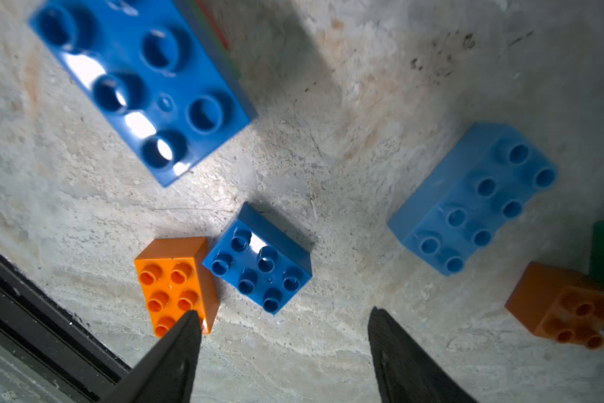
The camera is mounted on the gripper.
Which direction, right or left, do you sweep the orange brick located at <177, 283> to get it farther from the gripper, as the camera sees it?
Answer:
left
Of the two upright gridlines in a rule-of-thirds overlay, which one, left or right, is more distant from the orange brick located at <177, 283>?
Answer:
right
